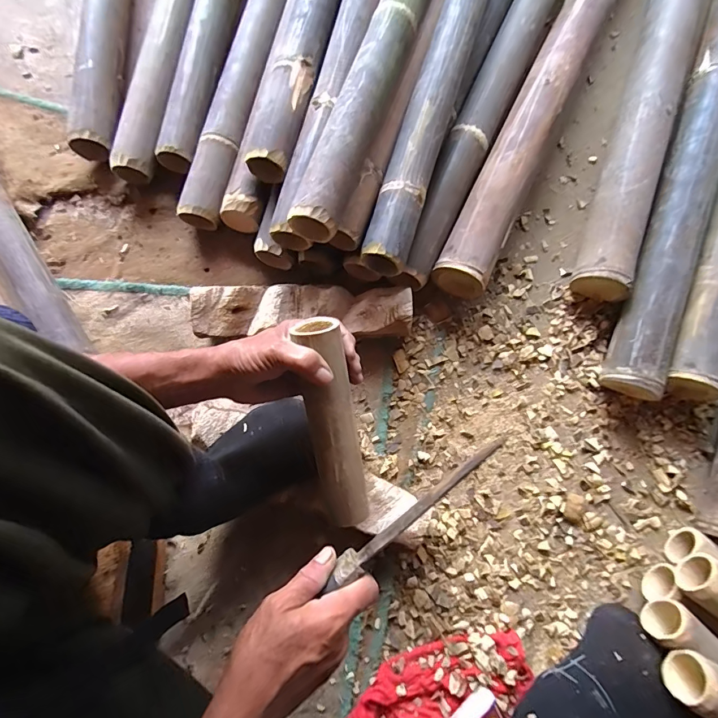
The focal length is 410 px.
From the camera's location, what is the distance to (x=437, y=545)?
54.3cm

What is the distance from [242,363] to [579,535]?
0.502 m

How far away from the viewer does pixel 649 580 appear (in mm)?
532

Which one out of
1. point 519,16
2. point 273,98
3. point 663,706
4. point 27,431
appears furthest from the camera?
point 519,16

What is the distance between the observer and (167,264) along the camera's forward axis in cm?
61.5

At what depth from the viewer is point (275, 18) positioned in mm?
634

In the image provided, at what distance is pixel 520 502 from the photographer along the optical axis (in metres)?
0.558

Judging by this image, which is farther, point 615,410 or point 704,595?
point 615,410

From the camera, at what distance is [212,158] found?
1.918ft

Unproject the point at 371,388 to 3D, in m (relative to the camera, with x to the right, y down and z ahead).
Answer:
(0.017, 0.043, 0.583)

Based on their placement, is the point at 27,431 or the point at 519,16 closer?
the point at 27,431

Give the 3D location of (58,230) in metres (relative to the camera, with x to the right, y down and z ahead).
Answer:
(-0.461, -0.196, 0.622)

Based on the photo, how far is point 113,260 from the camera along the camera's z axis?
0.617 meters

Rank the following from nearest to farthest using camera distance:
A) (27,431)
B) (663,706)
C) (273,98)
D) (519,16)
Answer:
(27,431)
(663,706)
(273,98)
(519,16)

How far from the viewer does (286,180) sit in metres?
0.531

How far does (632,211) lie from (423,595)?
0.595 metres

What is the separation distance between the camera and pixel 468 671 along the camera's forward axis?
509mm

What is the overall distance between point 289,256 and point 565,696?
612mm

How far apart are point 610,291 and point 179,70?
71.5 centimetres

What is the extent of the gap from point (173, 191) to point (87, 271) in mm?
179

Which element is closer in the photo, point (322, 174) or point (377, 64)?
point (322, 174)

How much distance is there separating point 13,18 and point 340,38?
578 millimetres

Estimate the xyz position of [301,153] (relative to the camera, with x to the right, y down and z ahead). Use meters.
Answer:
(-0.076, -0.269, 0.531)
